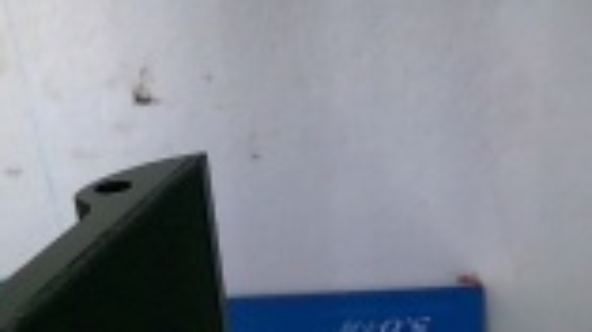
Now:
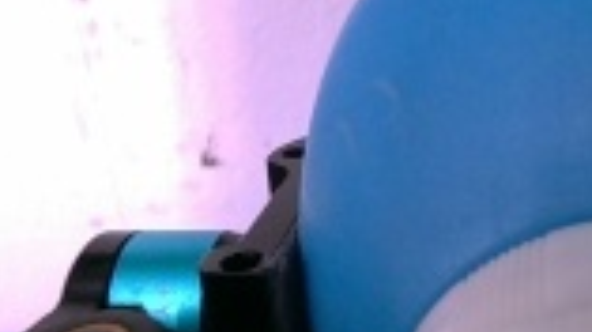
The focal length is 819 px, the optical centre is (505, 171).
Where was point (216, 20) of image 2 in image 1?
out of view
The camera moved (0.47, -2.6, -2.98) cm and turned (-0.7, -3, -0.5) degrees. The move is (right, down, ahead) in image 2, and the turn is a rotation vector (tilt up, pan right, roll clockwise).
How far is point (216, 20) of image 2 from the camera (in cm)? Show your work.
Match in image 1: out of view, so can't triangulate
Depth by eye ≈ 30.1 cm
